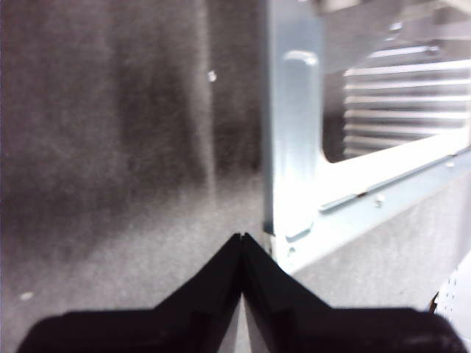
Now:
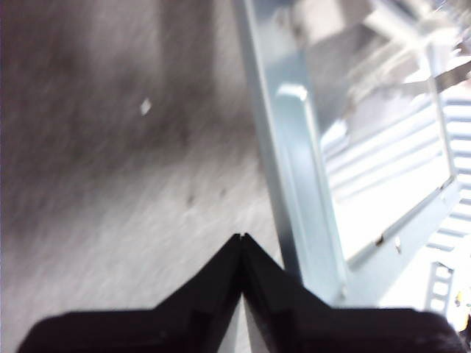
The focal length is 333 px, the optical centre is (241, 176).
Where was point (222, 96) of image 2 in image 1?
hidden
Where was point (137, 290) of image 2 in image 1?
hidden
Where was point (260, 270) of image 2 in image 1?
on the gripper
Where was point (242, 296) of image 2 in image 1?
on the gripper
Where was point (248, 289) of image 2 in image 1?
on the gripper
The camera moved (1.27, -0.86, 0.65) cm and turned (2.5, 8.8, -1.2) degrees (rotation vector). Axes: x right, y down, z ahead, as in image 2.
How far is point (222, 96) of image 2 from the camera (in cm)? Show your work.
Match in image 1: hidden, so can't triangulate
Depth by eye ≈ 18.5 cm
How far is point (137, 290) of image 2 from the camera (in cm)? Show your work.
Match in image 1: hidden, so can't triangulate
Depth by eye ≈ 16.0 cm
